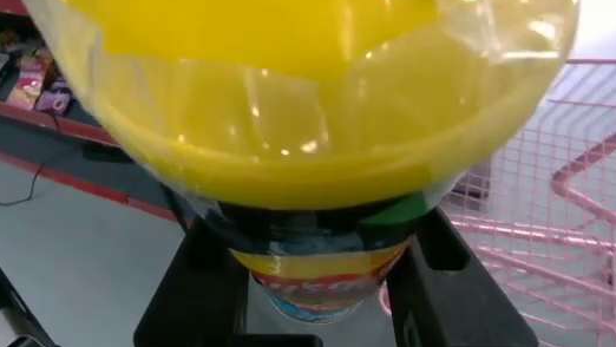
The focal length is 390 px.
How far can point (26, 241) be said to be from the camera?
1.367 meters

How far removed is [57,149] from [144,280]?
66.1cm

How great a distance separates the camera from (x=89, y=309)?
122.3cm

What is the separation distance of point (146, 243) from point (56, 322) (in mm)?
382

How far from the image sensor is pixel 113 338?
3.844 ft

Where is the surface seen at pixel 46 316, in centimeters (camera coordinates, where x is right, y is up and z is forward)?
(-87.1, -47.9, 122.8)

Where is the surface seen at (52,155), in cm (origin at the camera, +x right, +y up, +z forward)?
(-99.9, 7.1, 143.4)

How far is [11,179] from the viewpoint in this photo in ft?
4.932

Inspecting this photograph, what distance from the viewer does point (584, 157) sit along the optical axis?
81.1 centimetres

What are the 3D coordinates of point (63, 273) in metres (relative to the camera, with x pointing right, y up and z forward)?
(-0.857, -0.350, 1.292)

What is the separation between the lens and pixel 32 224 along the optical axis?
1.395 m

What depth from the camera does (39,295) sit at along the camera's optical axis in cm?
126.9

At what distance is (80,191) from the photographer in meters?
1.420

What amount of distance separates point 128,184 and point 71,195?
301 mm

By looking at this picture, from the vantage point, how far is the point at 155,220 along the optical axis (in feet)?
4.321
